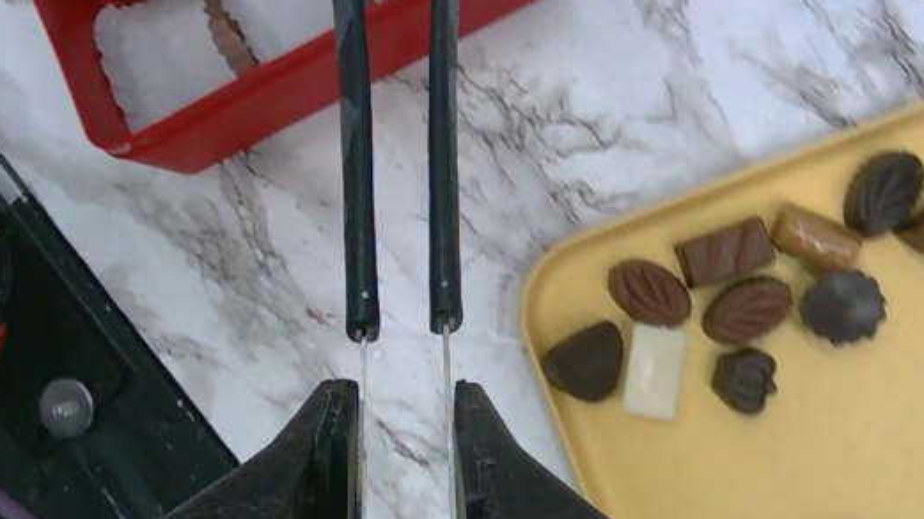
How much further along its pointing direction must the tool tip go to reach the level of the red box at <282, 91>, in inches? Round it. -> ~7 inches
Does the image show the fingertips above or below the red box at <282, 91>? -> below
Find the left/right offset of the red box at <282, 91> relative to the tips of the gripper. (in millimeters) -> 56 millimeters left
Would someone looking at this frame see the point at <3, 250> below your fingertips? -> no
